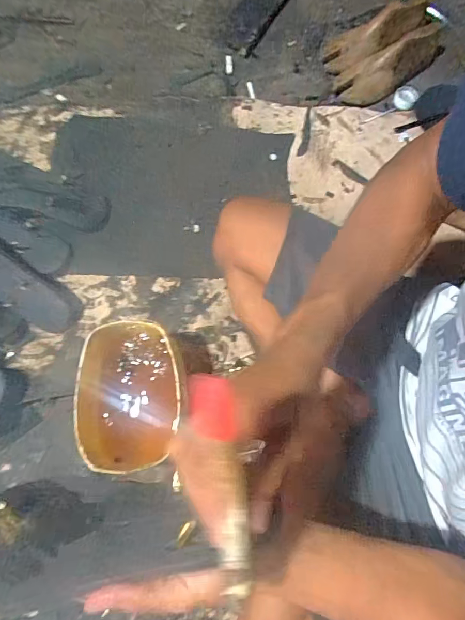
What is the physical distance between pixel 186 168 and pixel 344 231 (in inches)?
17.43

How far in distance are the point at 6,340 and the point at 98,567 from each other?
47.7cm

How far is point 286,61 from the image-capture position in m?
0.822

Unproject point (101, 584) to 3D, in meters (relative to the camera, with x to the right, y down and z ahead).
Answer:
(-0.087, 0.185, 0.272)

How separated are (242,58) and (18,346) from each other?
0.664 metres

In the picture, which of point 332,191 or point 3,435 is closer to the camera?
point 3,435

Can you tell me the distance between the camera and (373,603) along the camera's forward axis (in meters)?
0.288

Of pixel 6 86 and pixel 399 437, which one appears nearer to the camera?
pixel 399 437

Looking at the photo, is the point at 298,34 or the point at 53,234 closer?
the point at 53,234

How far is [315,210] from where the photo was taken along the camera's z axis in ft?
2.259

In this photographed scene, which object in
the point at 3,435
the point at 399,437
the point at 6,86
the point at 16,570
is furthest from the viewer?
the point at 6,86

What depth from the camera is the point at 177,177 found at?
70.8 centimetres

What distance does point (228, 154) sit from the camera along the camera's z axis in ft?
2.340

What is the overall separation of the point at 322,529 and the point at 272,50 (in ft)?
2.826

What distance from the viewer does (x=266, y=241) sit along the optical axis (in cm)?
54.5

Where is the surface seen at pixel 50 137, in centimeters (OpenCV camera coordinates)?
(-31.7, -30.4, 73.6)

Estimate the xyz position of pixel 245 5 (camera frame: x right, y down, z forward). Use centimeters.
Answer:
(2.9, -58.8, 77.2)

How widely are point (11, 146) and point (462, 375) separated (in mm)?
799

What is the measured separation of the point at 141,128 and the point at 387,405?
2.011 feet

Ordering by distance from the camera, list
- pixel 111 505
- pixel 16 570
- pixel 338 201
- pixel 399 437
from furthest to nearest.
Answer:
1. pixel 338 201
2. pixel 399 437
3. pixel 111 505
4. pixel 16 570

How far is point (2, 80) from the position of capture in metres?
0.779

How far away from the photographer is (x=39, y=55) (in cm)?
77.9

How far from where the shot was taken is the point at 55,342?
25.92 inches
